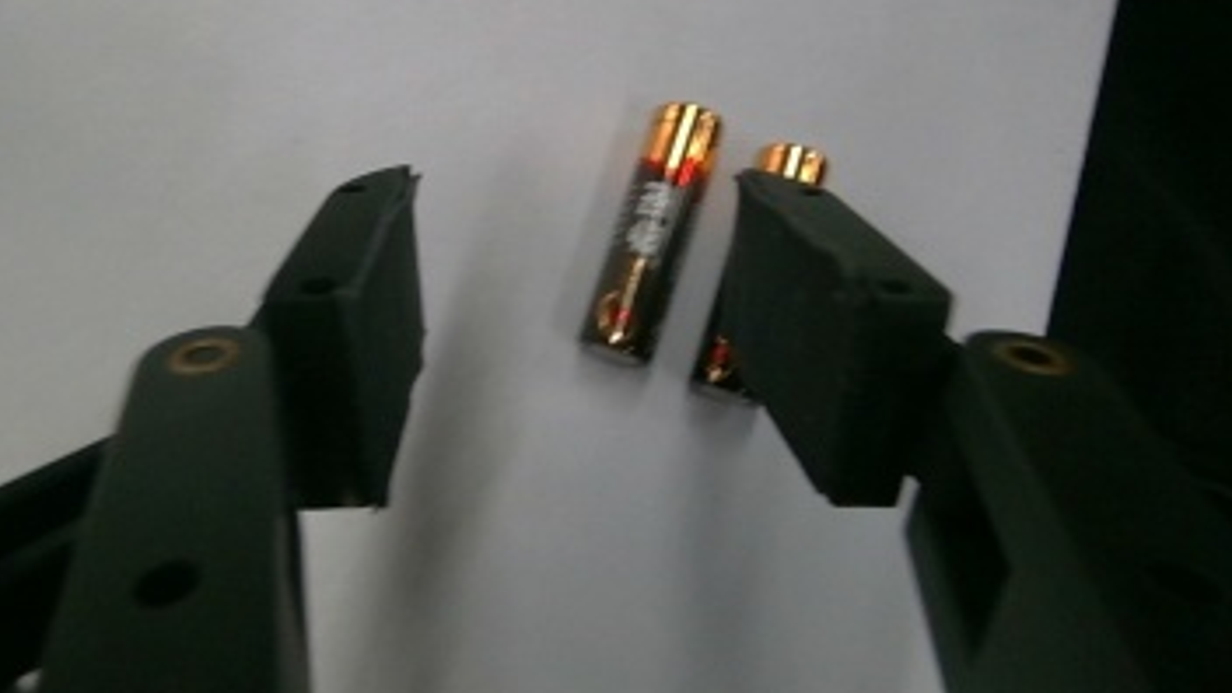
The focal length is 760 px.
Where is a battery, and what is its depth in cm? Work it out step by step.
Location: (673, 169)
Edges: (613, 354), (693, 105)
Size in pixels = √((693 − 613)² + (354 − 105)²) = 262 px
Actual size ≈ 5.0 cm
Distance from the camera = focal length × actual size ÷ size in pixels = 760 × 5.0 ÷ 262 = 14.5 cm
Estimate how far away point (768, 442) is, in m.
0.142
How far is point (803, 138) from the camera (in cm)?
15.4
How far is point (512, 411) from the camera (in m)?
0.137
